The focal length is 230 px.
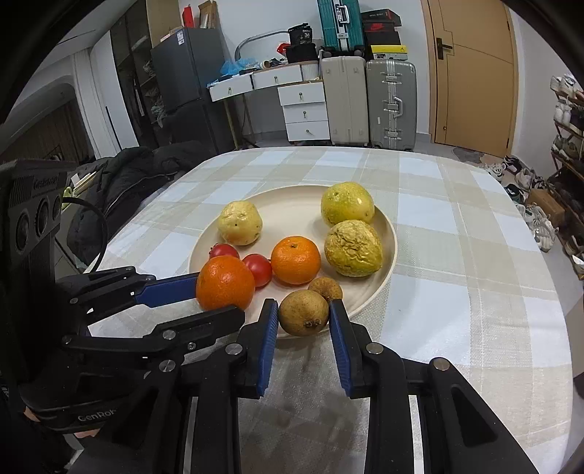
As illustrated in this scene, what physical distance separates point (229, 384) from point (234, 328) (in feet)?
0.26

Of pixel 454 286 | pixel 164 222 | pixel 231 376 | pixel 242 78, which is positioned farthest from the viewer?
pixel 242 78

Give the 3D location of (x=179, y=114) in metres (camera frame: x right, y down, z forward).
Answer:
(-1.606, -1.786, 2.181)

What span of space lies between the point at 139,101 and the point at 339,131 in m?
2.98

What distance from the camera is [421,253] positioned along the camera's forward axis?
9.75 inches

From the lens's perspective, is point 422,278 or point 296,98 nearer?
point 422,278

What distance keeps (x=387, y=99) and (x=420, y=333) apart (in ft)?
6.01

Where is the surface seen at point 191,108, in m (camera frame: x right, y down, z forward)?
(-1.354, -1.751, 2.081)

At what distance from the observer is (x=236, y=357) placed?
73 mm

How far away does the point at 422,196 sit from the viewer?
33.3 cm

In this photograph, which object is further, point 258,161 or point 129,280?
point 258,161

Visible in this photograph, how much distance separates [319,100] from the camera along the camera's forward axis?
1.59 m

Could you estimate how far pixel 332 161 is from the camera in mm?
481

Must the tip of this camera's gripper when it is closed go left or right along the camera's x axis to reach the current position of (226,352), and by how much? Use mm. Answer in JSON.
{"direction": "left", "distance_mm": 30}

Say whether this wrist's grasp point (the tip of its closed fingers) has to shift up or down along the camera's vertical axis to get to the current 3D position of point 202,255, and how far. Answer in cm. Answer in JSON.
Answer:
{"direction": "up", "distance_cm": 3.2}

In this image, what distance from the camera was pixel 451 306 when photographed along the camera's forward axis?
18.9 centimetres

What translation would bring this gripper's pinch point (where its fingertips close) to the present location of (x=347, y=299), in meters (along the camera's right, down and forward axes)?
(0.043, 0.010, 0.083)

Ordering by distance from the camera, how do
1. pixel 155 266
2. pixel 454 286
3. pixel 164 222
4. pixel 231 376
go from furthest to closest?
1. pixel 164 222
2. pixel 155 266
3. pixel 454 286
4. pixel 231 376

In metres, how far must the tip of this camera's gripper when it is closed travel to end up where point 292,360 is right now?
0.08

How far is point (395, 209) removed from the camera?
0.32 metres

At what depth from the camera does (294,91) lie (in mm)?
1590

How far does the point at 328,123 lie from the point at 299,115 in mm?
285

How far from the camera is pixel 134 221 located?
44.1cm

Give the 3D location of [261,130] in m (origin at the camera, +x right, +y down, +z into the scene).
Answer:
(-0.557, -1.659, 2.704)

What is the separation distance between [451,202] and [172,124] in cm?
330.6

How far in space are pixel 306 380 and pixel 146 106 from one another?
381.2 centimetres

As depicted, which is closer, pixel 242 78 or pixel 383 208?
pixel 383 208
